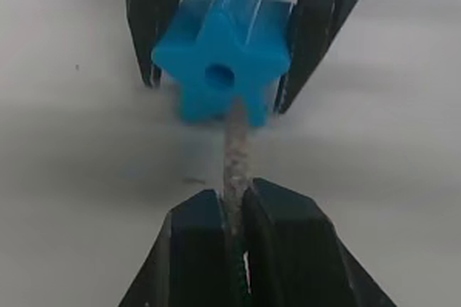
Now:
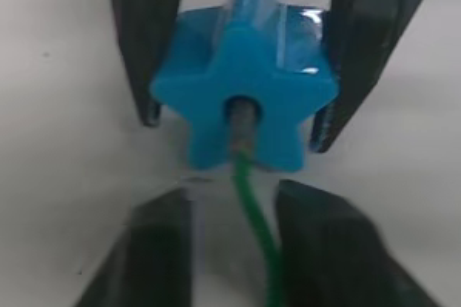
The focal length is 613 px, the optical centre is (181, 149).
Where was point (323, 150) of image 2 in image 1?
moved
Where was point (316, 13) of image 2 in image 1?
moved
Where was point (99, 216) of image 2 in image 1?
[105, 203]
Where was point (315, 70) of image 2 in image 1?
moved
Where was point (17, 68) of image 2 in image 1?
[51, 75]
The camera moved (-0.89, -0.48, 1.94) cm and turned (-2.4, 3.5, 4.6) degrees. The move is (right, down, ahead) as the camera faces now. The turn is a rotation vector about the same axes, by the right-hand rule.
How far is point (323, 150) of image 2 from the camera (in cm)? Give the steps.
Same point in image 1: it moved, so can't triangulate
Depth ≈ 12.4 cm
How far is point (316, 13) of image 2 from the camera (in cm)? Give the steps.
Same point in image 1: it moved, so can't triangulate
Depth ≈ 12.4 cm
